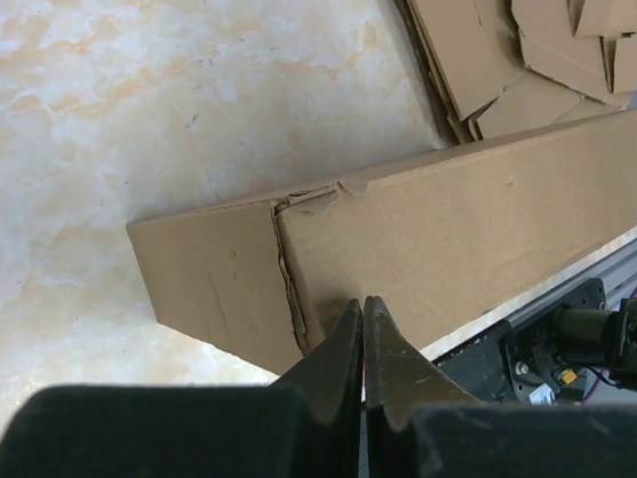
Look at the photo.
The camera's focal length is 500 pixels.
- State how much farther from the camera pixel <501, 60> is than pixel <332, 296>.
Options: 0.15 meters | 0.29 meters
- 0.29 meters
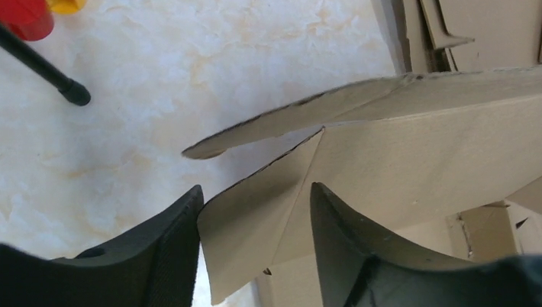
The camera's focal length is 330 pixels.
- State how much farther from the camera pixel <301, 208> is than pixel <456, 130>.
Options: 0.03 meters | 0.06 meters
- 0.03 meters
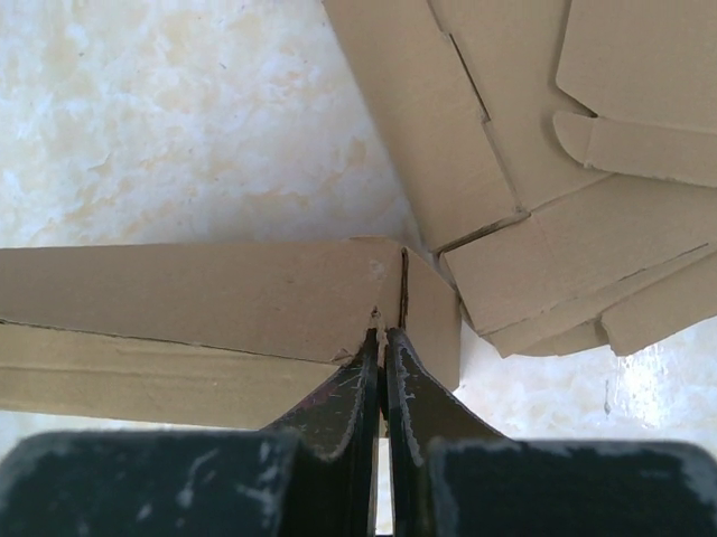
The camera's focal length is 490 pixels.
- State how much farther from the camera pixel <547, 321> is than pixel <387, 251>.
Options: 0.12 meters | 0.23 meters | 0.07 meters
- 0.12 meters
